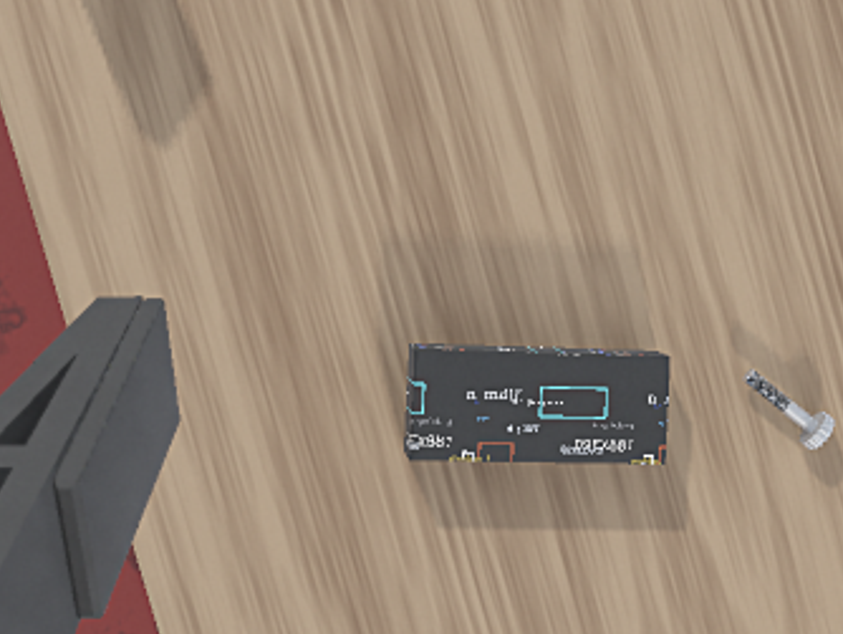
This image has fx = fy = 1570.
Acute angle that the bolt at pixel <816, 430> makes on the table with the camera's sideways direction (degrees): 38
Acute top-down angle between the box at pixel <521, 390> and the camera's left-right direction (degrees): 3
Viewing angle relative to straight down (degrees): 8
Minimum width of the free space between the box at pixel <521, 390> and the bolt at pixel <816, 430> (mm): 26
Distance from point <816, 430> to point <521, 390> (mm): 94
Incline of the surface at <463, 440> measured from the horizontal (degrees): 0
